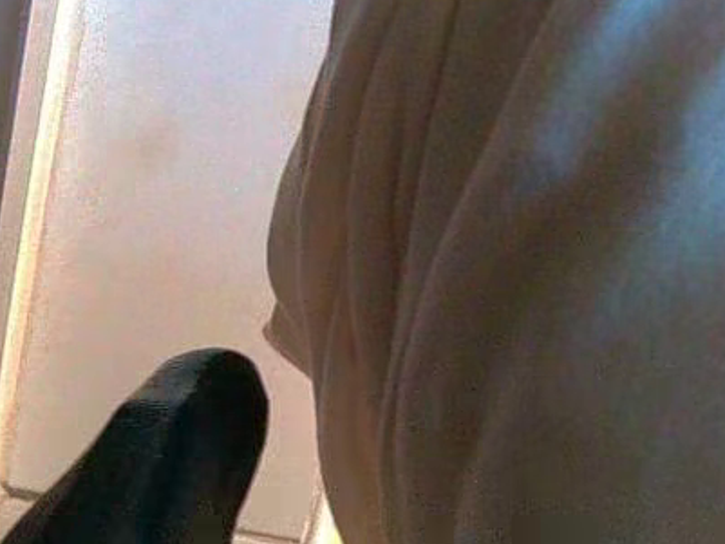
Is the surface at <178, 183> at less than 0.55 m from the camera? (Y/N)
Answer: Y.
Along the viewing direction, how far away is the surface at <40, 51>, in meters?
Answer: Approximately 0.257 m.
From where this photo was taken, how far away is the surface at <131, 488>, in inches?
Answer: 2.6 in or so.
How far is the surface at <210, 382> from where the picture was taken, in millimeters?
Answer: Close to 89 mm.
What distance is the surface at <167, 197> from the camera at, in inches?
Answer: About 11.0 in.
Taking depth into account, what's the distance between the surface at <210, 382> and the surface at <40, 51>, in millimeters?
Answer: They're about 210 mm apart.
